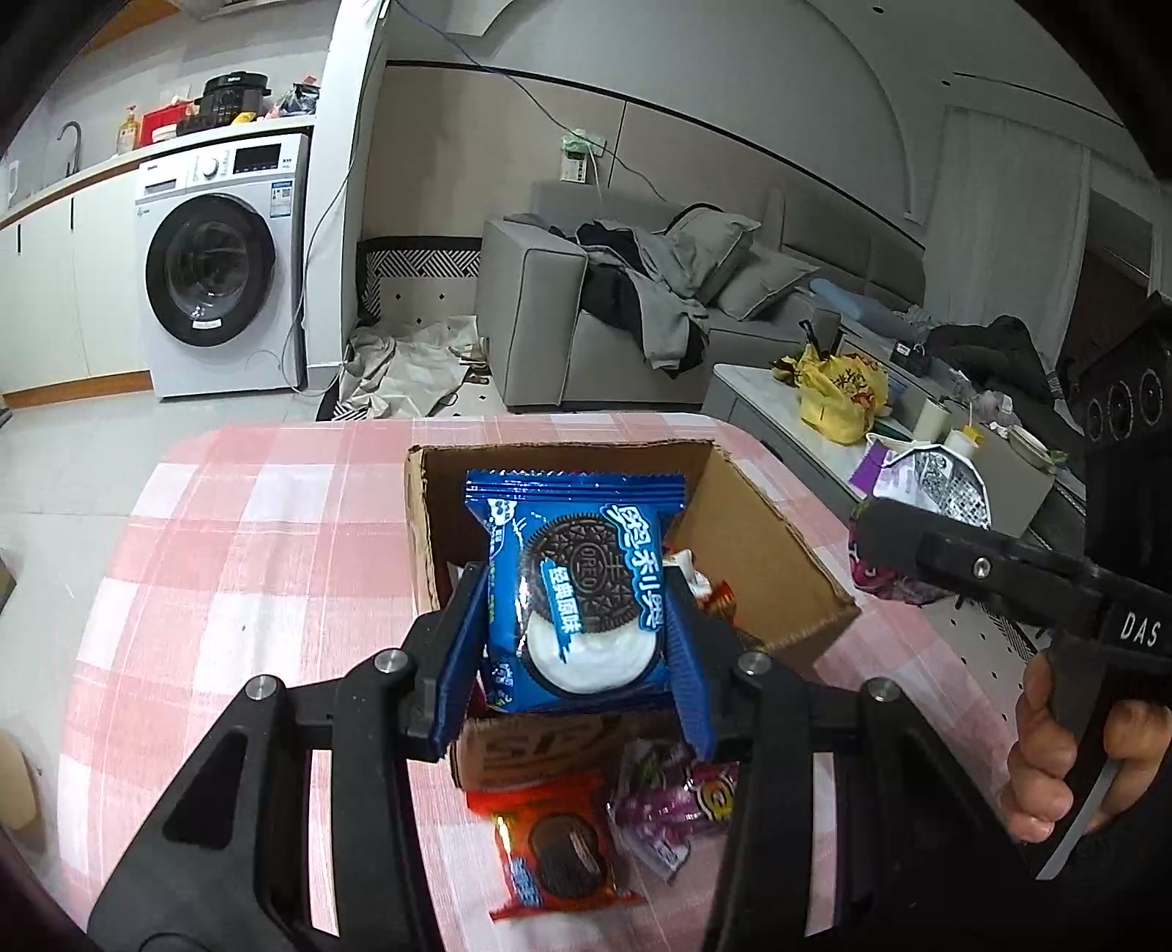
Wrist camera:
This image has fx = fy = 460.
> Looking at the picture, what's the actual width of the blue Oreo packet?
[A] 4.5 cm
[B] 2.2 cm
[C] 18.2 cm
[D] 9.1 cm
A
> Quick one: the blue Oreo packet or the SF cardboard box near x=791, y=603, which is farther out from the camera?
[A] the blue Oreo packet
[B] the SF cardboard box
B
